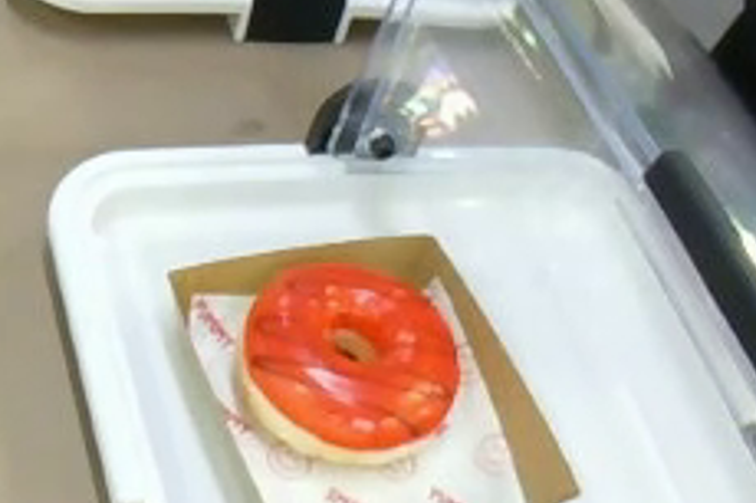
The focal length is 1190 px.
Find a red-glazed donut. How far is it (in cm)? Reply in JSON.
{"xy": [350, 363], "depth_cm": 47.1}
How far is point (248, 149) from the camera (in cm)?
54.1
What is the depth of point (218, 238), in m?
0.521
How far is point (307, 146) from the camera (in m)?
0.545
